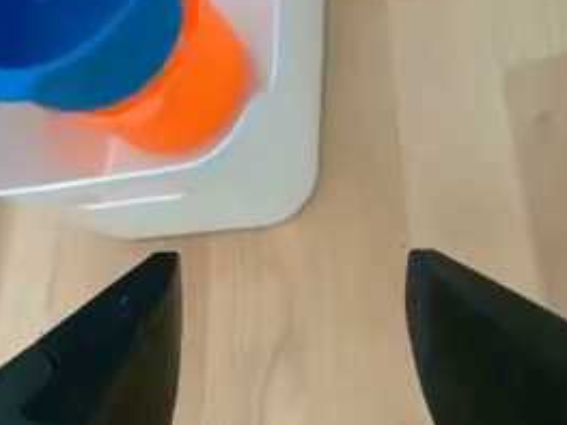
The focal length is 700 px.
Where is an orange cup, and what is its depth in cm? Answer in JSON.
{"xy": [188, 89], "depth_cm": 30.9}
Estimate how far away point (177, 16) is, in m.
0.221
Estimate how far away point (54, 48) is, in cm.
24.1
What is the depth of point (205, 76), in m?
0.314
